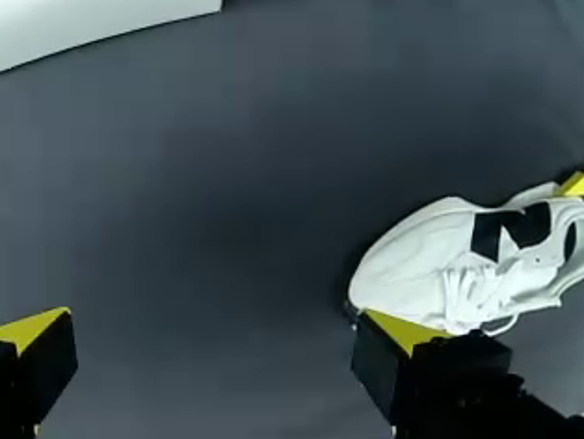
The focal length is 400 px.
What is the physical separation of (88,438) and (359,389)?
309 millimetres

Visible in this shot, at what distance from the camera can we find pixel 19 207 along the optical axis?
299mm

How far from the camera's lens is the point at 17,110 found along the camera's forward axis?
0.918 ft

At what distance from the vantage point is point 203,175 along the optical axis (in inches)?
12.61

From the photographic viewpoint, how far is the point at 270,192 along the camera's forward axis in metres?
0.332

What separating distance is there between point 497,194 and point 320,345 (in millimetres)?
233

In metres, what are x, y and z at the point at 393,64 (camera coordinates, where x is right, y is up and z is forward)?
(0.096, 0.135, 0.327)

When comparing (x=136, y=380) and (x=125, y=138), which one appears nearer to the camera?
(x=125, y=138)

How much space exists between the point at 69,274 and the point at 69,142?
0.123 metres

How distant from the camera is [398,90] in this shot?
332 mm

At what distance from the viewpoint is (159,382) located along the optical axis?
356 mm

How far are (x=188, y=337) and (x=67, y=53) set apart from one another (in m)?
0.283

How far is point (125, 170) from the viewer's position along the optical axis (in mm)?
309

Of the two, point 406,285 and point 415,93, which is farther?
point 415,93

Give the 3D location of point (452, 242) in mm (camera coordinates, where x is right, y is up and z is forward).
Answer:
(137, -22, 313)

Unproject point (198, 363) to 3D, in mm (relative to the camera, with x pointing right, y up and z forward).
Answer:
(-85, -142, 357)

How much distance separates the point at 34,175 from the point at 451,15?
424 millimetres

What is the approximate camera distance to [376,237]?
35.6 centimetres

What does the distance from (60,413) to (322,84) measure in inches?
17.44

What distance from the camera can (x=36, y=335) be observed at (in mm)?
76
